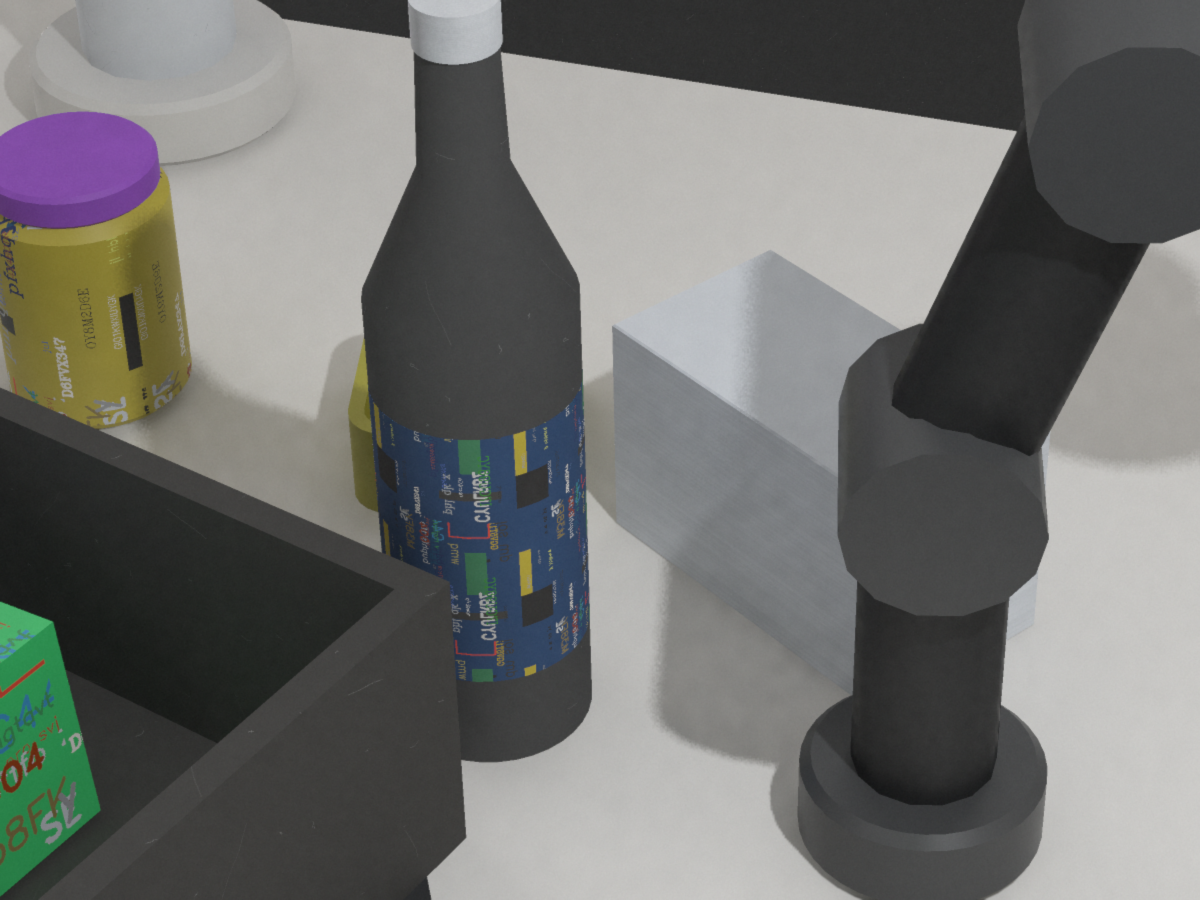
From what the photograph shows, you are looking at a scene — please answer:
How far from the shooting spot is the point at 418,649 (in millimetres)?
1011

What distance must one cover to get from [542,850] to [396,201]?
449mm

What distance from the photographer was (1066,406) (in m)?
1.290

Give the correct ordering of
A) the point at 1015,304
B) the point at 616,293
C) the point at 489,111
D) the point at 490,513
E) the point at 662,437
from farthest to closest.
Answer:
the point at 616,293, the point at 662,437, the point at 490,513, the point at 489,111, the point at 1015,304

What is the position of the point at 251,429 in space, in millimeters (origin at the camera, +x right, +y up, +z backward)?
(-150, 9, -1289)

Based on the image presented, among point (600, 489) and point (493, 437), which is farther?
point (600, 489)

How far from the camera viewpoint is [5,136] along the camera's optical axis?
1261 millimetres

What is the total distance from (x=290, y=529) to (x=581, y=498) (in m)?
0.108

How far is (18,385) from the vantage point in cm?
128.9

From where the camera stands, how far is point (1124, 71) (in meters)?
0.853

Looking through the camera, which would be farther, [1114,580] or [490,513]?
[1114,580]

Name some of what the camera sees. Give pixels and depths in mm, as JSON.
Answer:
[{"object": "jar", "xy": [90, 269], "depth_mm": 1237}]

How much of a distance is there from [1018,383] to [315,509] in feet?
1.311

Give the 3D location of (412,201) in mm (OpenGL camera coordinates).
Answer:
(-63, 83, -1004)

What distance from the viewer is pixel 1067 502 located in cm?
123.7

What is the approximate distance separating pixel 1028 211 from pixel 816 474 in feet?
0.716

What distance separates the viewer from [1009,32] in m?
3.135

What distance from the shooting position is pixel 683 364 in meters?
1.149
